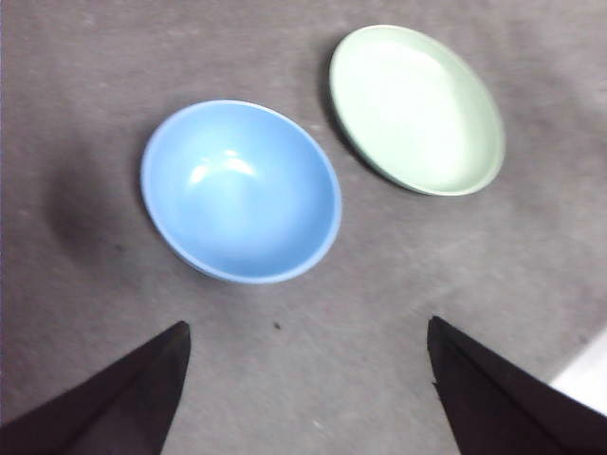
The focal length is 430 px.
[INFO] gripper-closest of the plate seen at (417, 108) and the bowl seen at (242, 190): the bowl
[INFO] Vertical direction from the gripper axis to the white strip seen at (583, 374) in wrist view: down
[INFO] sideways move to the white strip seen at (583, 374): 265 mm right
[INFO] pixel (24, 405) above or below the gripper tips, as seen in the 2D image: below
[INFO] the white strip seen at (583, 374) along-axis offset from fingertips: 239 mm
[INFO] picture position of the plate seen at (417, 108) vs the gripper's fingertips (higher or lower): higher
